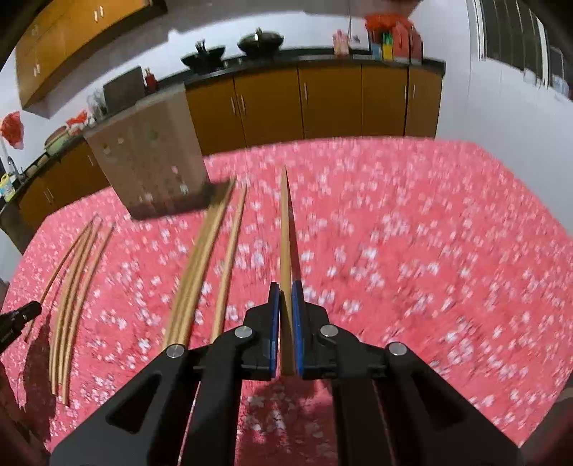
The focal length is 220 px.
**Question:** Tell me how far into the scene the spot at (x=469, y=168) sits, measured from the camera.
**Answer:** 283mm

**Question:** What's the camera depth reading for the spot at (x=256, y=338)?
**Answer:** 72mm

**Question:** depth of the spot at (x=266, y=213)
**Answer:** 235mm

**Question:** Tell me which of the spot at (x=286, y=371) and the spot at (x=402, y=209) is more distant from the lens.
**Answer:** The spot at (x=402, y=209)

**Question:** what is distance of the spot at (x=201, y=103) to the camera
**Answer:** 1063mm

**Question:** How far does the spot at (x=234, y=272) sit from the spot at (x=266, y=213)?
**Answer:** 78mm

**Question:** Depth estimate for the spot at (x=234, y=272), please.
**Answer:** 184mm

